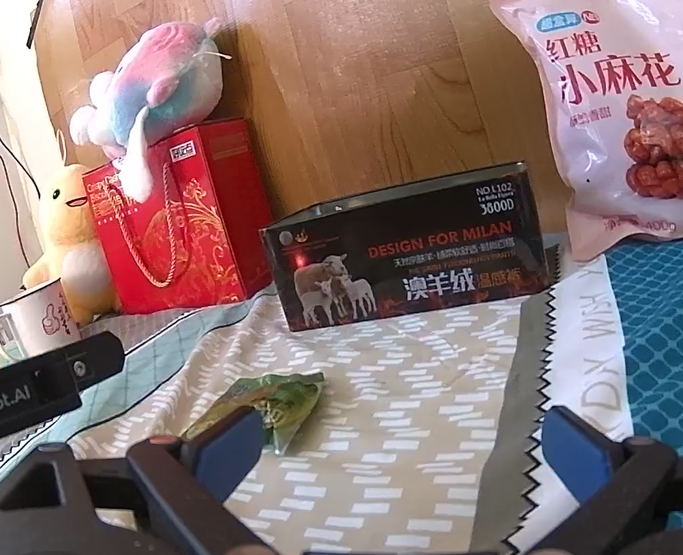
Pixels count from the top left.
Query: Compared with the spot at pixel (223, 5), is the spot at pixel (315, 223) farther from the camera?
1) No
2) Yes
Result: 1
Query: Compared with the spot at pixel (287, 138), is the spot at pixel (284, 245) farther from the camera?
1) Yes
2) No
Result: 2
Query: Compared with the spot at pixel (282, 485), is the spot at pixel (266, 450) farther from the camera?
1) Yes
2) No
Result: 1
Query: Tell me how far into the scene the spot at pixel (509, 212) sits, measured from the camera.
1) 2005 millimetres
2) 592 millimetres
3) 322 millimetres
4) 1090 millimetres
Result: 3
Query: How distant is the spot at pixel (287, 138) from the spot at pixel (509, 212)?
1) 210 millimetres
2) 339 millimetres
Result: 2
